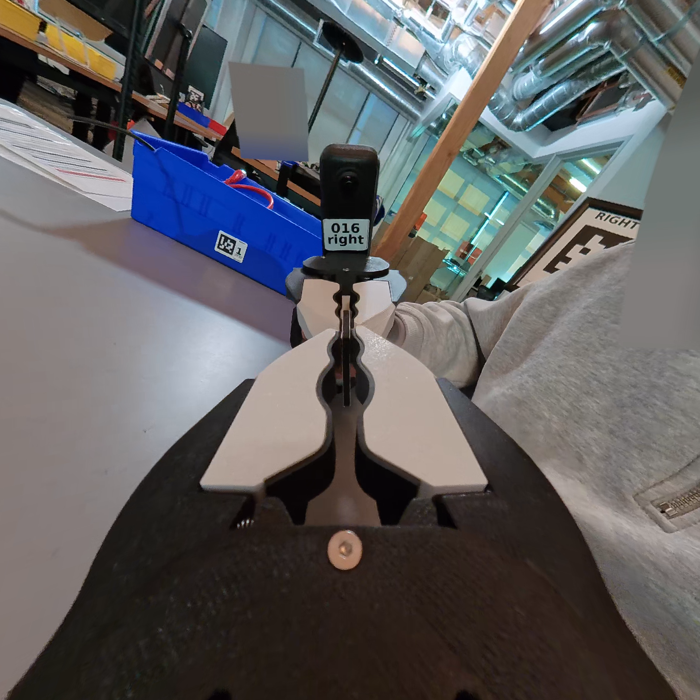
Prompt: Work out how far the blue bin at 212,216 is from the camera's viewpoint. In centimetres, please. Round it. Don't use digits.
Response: Thirty-nine centimetres.

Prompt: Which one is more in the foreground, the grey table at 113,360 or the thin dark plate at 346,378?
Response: The thin dark plate.

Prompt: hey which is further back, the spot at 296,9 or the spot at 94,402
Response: The spot at 296,9.

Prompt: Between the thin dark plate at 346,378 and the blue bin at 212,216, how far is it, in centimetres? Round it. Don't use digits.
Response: Thirty-six centimetres.

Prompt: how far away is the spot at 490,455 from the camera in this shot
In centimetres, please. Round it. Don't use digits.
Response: Seven centimetres.

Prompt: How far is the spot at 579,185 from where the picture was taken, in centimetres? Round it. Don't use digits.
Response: Three hundred sixty-one centimetres.

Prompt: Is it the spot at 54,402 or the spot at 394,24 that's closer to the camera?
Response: The spot at 54,402.

